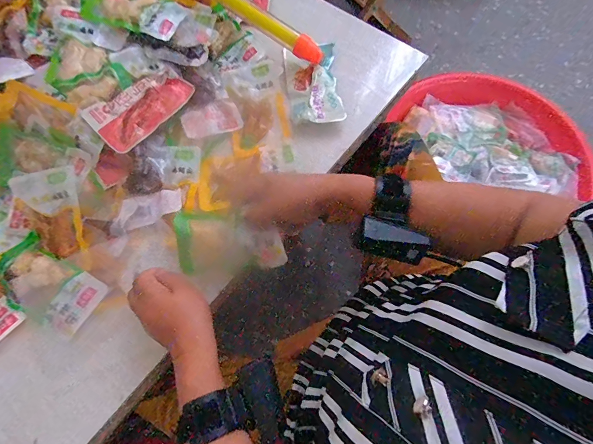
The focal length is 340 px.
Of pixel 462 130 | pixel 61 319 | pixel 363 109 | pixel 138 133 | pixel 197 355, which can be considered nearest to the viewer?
pixel 197 355

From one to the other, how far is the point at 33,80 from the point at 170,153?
0.21 metres

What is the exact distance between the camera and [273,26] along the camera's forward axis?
501mm

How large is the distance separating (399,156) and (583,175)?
0.58 meters

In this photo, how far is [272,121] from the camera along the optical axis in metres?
0.48

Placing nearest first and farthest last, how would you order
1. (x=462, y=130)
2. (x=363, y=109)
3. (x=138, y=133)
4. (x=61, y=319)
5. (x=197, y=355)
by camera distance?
(x=197, y=355), (x=61, y=319), (x=138, y=133), (x=363, y=109), (x=462, y=130)

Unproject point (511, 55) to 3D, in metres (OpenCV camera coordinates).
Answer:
(0.718, -0.558, 1.122)

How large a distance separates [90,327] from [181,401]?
16.5 centimetres

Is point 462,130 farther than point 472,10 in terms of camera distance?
No

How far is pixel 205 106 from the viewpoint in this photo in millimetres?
477

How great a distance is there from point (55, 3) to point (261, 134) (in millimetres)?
354

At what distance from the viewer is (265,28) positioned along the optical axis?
51.0cm

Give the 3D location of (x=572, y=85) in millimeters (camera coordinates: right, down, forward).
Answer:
(891, -441, 1084)

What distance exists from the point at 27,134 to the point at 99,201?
129 millimetres

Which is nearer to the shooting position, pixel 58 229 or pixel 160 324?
pixel 160 324

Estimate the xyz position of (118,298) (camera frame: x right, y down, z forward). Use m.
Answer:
(-0.210, 0.090, 0.394)

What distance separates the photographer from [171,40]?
0.49 metres

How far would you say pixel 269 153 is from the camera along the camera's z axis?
0.47m

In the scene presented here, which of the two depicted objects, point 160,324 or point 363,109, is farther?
point 363,109

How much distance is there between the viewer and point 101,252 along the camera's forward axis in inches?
15.95

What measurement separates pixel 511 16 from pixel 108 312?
5.218ft

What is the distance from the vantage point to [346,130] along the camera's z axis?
1.577 feet

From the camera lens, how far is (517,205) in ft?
1.09
